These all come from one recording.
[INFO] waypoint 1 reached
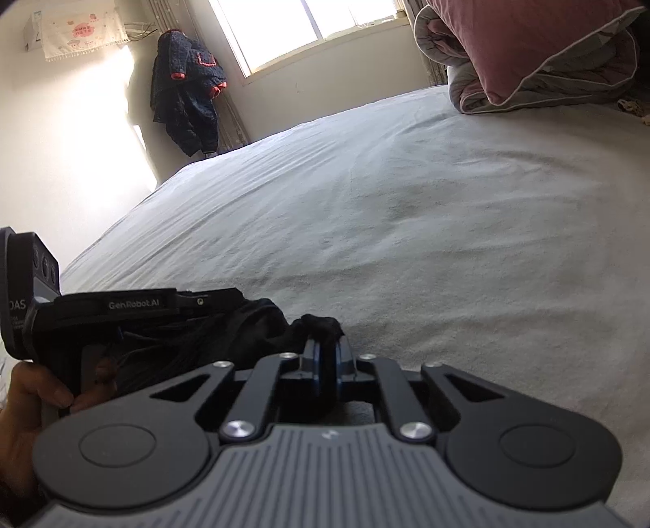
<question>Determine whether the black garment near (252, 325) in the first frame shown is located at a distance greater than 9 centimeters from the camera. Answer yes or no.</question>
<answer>Yes</answer>
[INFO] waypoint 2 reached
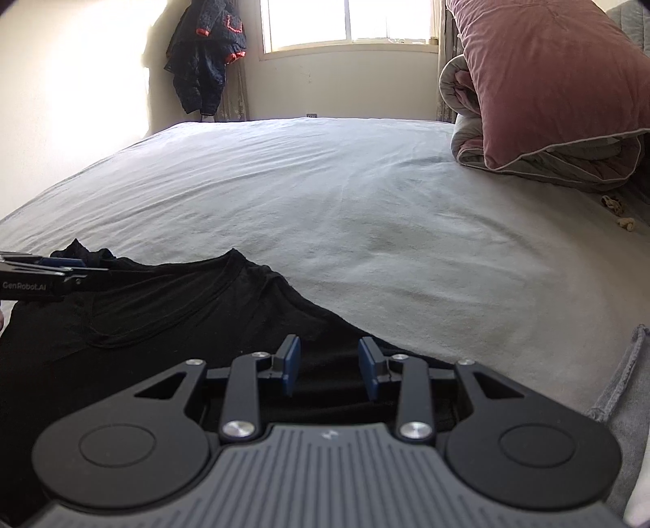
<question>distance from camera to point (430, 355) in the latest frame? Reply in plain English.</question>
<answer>Estimated at 20.1 centimeters.</answer>
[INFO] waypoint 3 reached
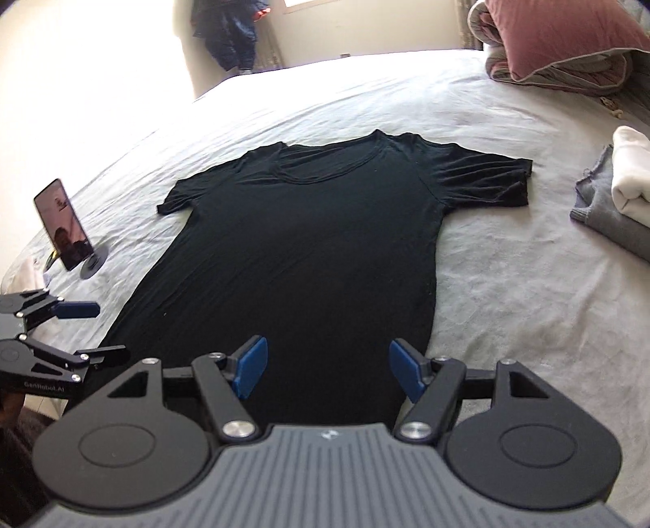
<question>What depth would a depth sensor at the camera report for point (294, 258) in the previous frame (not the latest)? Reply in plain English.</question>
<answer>I'd estimate 31.6 centimeters.</answer>
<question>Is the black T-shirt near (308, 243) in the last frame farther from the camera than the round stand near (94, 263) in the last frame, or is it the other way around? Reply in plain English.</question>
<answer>I think the round stand.</answer>
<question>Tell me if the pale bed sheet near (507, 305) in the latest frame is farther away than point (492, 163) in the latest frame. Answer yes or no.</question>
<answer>No</answer>
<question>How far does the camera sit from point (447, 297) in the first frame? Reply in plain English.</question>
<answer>Around 16.5 centimeters.</answer>
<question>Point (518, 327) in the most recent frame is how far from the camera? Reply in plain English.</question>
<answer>The camera is 20.1 centimeters from point (518, 327) in the most recent frame.</answer>
